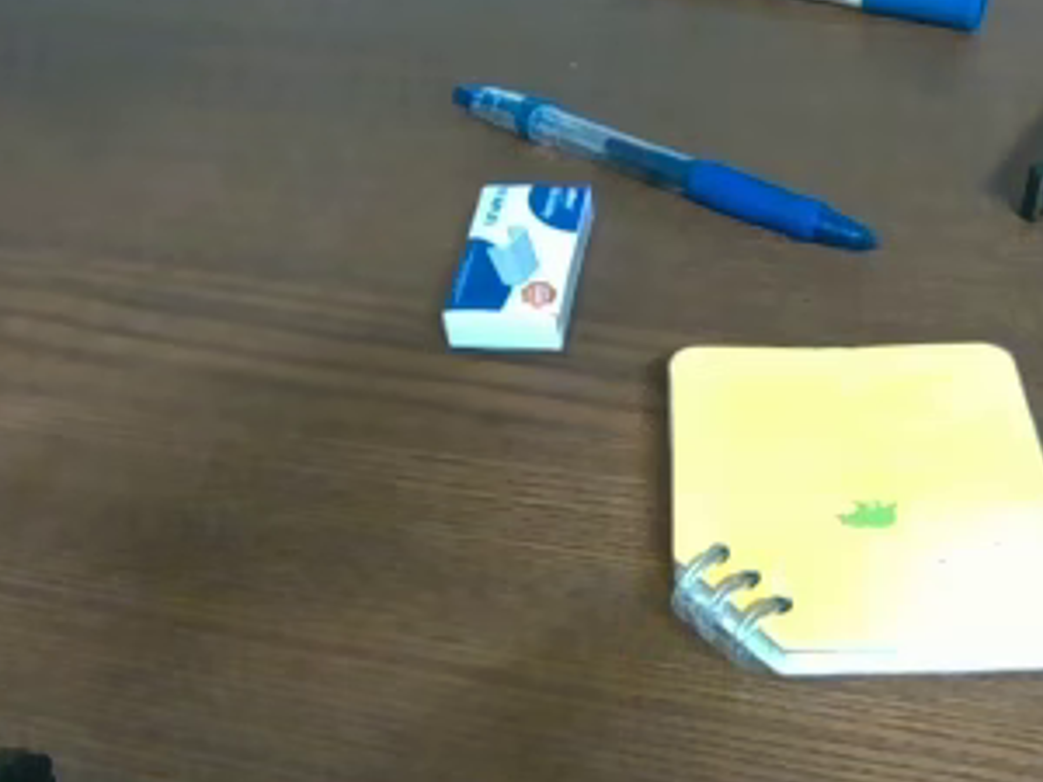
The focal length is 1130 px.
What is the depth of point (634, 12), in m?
0.398
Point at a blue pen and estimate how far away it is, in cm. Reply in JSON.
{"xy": [707, 182], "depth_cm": 31.9}
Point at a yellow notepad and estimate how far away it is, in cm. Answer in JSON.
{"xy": [863, 477], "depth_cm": 24.5}
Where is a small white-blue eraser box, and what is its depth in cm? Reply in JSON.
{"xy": [516, 286], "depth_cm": 29.0}
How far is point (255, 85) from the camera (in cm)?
38.7
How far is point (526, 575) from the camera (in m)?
0.251
